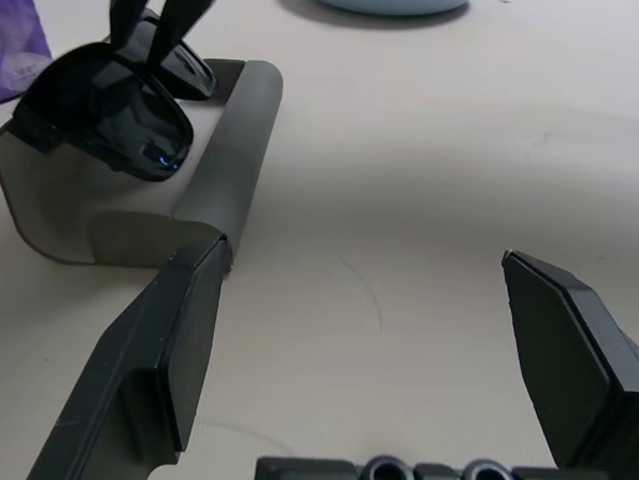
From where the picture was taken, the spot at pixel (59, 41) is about 0.388 m away.
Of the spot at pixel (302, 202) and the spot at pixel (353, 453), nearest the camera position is the spot at pixel (353, 453).
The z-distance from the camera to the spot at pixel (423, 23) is 0.443 m.
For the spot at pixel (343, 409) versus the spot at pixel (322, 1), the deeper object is the spot at pixel (322, 1).
